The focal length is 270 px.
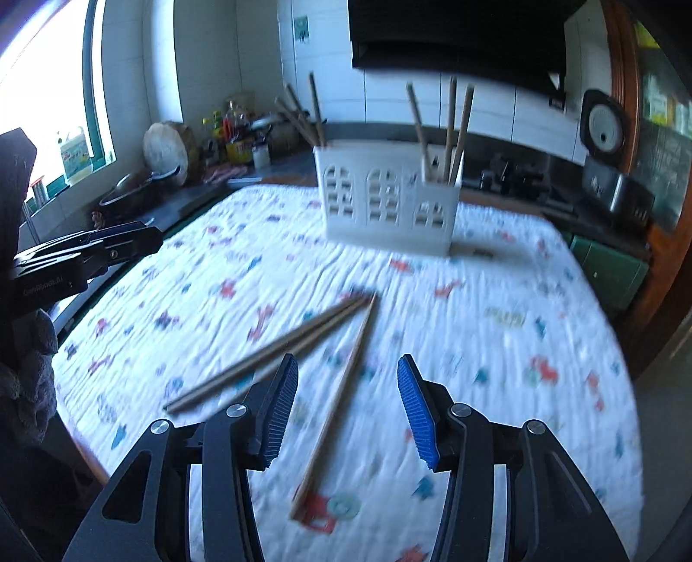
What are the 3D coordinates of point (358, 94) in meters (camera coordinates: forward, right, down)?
(0.929, 0.059, -0.883)

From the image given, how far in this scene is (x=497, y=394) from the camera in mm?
193

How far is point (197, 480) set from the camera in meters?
0.146

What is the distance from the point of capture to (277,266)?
353mm

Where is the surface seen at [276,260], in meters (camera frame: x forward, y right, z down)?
(0.363, -0.096, -0.048)

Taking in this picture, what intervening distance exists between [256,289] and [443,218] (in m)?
0.255

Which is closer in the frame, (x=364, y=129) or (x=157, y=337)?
(x=157, y=337)

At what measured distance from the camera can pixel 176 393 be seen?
208 mm

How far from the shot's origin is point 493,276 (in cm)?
31.9

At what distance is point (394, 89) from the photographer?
87.1 cm

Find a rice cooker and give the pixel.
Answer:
(610, 164)

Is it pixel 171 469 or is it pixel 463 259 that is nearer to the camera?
pixel 171 469

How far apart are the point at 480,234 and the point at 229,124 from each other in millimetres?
995

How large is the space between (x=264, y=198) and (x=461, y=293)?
0.491m

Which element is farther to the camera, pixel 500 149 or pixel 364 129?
pixel 364 129

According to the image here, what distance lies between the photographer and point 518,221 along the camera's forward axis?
1.469 ft

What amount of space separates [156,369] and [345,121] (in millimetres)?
1208

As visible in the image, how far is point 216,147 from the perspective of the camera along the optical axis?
875 mm
